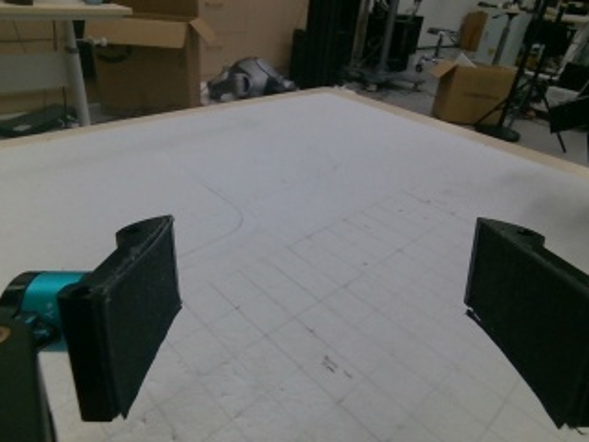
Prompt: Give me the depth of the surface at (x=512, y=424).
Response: around 0.17 meters

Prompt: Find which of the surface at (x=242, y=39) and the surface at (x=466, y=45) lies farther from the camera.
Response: the surface at (x=466, y=45)

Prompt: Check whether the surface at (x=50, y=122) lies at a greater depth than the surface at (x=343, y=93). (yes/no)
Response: yes

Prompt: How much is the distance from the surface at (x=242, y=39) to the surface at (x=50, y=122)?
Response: around 1.39 meters

